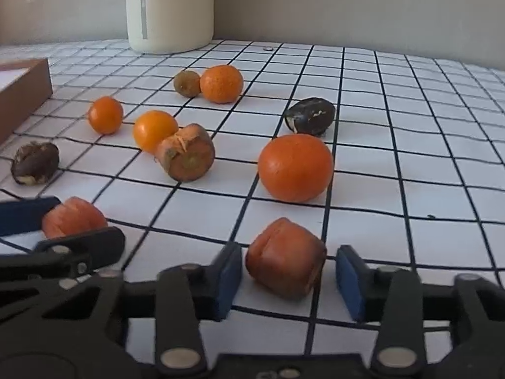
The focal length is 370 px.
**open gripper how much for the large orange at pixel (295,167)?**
43 mm

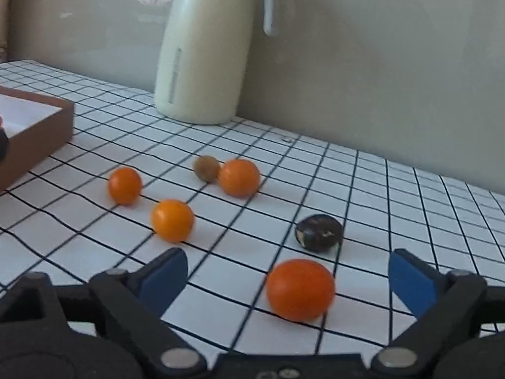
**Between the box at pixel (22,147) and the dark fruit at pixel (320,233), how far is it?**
282 mm

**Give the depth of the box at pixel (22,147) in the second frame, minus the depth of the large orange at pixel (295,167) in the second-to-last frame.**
75 mm

